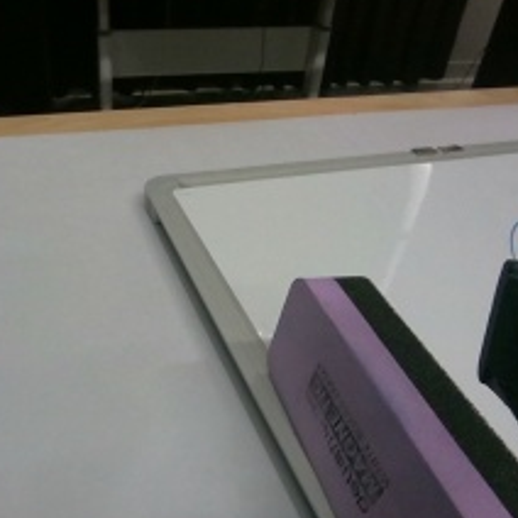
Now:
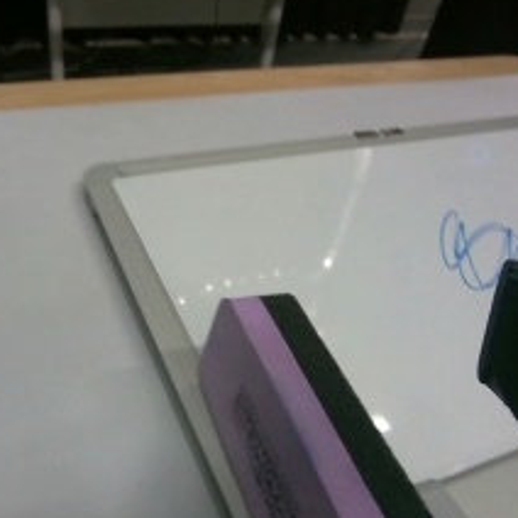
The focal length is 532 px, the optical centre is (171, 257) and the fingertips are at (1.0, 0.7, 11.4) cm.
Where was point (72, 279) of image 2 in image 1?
[135, 279]
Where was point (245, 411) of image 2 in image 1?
[322, 388]
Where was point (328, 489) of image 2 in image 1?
[422, 452]
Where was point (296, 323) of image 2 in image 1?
[373, 302]
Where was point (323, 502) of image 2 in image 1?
[417, 465]
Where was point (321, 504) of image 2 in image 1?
[414, 468]
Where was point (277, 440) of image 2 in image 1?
[360, 411]
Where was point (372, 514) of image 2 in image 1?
[471, 477]
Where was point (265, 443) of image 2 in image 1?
[345, 418]
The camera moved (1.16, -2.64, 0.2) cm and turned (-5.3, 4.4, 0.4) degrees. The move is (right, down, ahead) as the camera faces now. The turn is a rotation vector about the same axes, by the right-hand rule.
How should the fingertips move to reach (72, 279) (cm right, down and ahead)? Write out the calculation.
Match in image 1: (135, 279)
Lens distortion: small
With the camera's turn undone = (135, 279) rotated by (5.3, -4.4, -0.4) degrees = (94, 230)
Parallax in y = 230 - 279 = -49 px
Pixels from centre = 230 - 257 = -27 px
Depth = (focal length * move down - pixels from centre * move ahead) / parallax = (532 * (-2.64) - (-27) * 0.2) / (-49) = (-1404.48 - (-5.4)) / (-49) = -1399.08 / (-49) = 28.6 cm
Right of the camera = (x - centre x) * depth / focal length = (72 - 171) * 28.6 / 532 = -5.3 cm
Down from the camera = (y - centre y) * depth / focal length = (279 - 257) * 28.6 / 532 = 1.2 cm
From the fingertips = (right, down, depth) - fingertips = (-5.3, 1.2, 28.6) - (1.0, 0.7, 11.4) = (-6.3, 0.5, 17.2) cm
Between the fingers? no
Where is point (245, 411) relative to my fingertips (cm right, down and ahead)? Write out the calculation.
Match in image 1: (322, 388)
Lens distortion: small
With the camera's turn undone = (322, 388) rotated by (5.3, -4.4, -0.4) degrees = (277, 334)
Parallax in y = 334 - 411 = -77 px
Pixels from centre = 334 - 257 = 77 px
Depth = (focal length * move down - pixels from centre * move ahead) / parallax = (532 * (-2.64) - 77 * 0.2) / (-77) = (-1404.48 - 15.4) / (-77) = -1419.88 / (-77) = 18.4 cm
Right of the camera = (x - centre x) * depth / focal length = (245 - 171) * 18.4 / 532 = 2.6 cm
Down from the camera = (y - centre y) * depth / focal length = (411 - 257) * 18.4 / 532 = 5.3 cm
From the fingertips = (right, down, depth) - fingertips = (2.6, 5.3, 18.4) - (1.0, 0.7, 11.4) = (1.6, 4.6, 7.0) cm
Between the fingers? no
